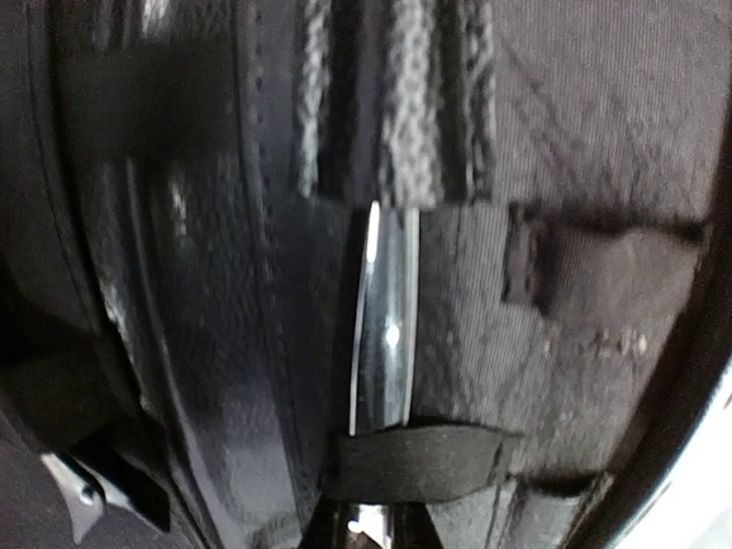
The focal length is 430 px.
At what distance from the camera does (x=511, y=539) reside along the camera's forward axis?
0.118 meters

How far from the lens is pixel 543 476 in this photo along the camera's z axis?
0.103 meters

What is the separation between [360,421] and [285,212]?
0.145 ft

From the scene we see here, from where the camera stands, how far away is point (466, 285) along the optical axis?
0.242 feet

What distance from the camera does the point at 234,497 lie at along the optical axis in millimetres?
91

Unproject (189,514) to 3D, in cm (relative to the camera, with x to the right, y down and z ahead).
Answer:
(-4.6, 6.2, 9.3)

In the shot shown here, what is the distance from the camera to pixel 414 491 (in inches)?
3.38

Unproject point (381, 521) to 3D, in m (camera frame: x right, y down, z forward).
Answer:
(0.004, 0.057, 0.087)

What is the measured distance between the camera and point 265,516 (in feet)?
0.314

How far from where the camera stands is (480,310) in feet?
0.249

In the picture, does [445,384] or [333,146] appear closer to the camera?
[333,146]

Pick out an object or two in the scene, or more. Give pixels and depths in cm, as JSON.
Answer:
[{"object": "strap", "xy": [419, 462], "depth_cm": 8.5}]

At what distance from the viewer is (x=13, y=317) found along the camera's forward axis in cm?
6.5

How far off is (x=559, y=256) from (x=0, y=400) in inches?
4.15

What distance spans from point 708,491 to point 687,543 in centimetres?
7.3

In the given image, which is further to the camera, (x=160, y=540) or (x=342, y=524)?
(x=160, y=540)

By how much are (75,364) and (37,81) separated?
0.169 feet

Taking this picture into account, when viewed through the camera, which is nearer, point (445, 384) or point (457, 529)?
point (445, 384)
